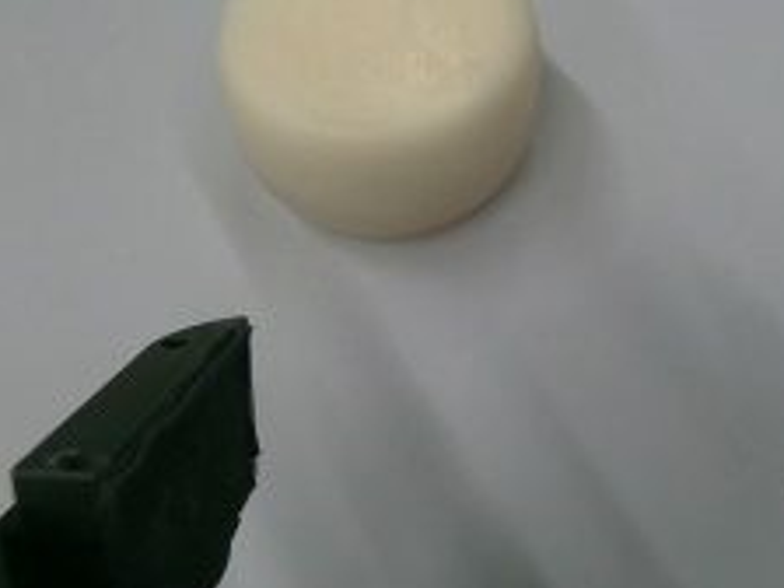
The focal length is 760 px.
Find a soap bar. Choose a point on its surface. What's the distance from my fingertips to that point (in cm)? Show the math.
Where the fingertips would meet: at (517, 348), depth ~ 11.2 cm
Soap bar: at (386, 68), depth ~ 14.3 cm
Ahead = object depth - fingertip depth = 14.3 - 11.2 = 3.1 cm
Right of the fingertips ~ -2.2 cm
Down from the fingertips ~ -5.1 cm
Straight-line distance = sqrt(ahead**2 + right**2 + down**2) = sqrt(3.1**2 + (-2.2)**2 + (-5.1)**2) = 6.4 cm
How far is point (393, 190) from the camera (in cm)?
14.8
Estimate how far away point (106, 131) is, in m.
0.181
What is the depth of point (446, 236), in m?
0.167
